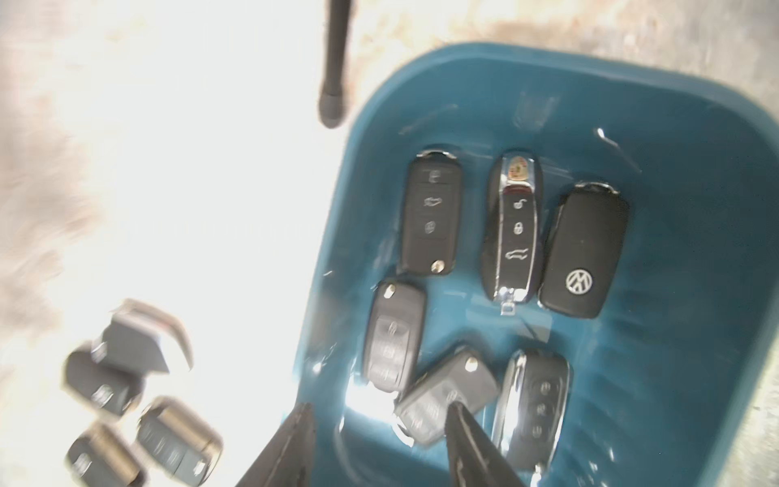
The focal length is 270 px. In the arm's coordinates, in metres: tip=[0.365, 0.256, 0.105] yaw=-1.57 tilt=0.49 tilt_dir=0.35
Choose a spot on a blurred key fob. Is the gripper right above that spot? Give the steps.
Blurred key fob: pixel (446, 389)
Spot straight below the gripper: (402, 342)
Offset right in the image ≈ 0.026 m
Offset up in the image ≈ -0.025 m
Image right, in the arm's axes = (cos(yaw), sin(yaw)) = (cos(-1.57), sin(-1.57)) = (0.001, -1.000)
Image up, in the arm's axes = (-sin(yaw), cos(yaw)) = (1.000, 0.001)
Move = offset right × image right + offset up × image up = 0.026 × (0.001, -1.000) + (-0.025) × (1.000, 0.001) = (-0.025, -0.026) m
Goal = tip + move = (0.365, 0.256) + (-0.025, -0.026) = (0.340, 0.230) m
Distance to move = √((-0.025)² + (-0.026)²) = 0.036 m
Lined up (within 0.02 m)? 0.036 ≥ 0.02, so no
